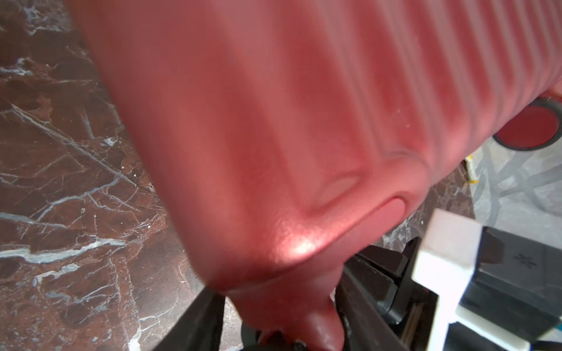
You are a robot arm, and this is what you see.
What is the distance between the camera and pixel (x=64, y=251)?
0.213 metres from the camera.

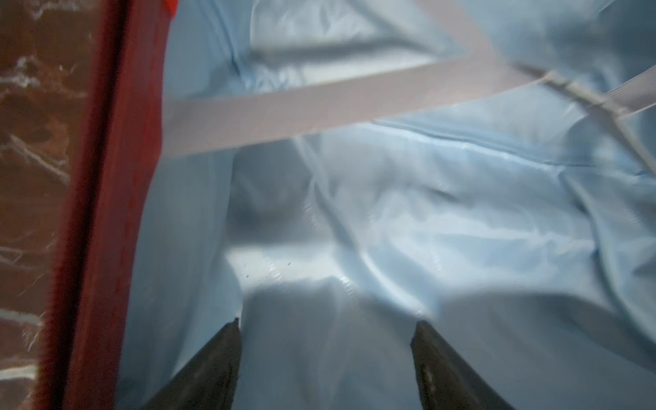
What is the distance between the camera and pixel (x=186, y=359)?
0.147 metres from the camera.

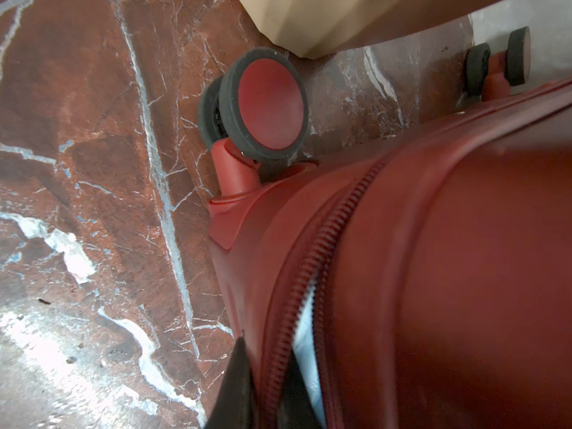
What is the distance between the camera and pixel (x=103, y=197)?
0.132 metres from the camera.

